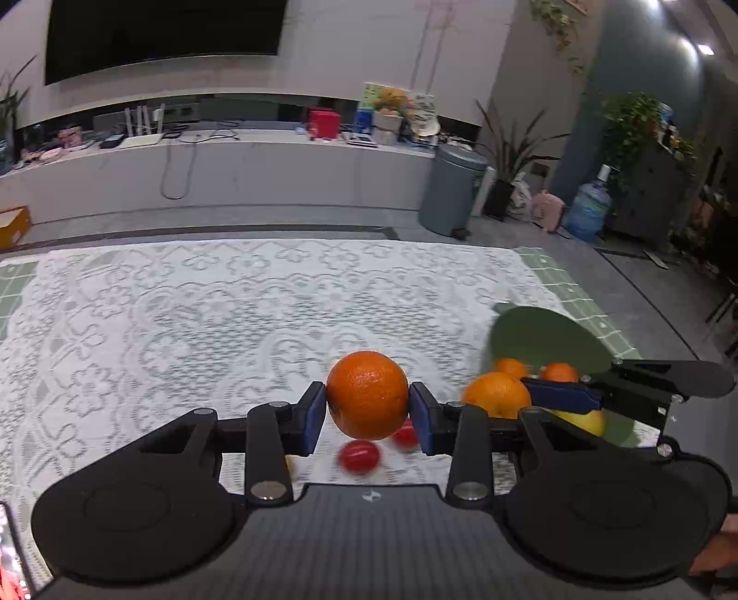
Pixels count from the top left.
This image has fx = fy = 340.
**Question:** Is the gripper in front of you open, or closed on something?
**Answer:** Closed on an orange

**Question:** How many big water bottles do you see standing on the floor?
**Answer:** There is one big water bottle on the floor.

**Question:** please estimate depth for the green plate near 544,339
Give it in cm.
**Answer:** 39 cm, roughly.

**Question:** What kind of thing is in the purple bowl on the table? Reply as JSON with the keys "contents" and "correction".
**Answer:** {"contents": "fruit", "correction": "The bowl is green, not purple."}

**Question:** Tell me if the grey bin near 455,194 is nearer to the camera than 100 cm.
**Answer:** Nope

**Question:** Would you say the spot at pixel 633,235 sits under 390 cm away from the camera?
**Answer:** Yep

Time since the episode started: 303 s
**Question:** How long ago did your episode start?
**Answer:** 303 s ago

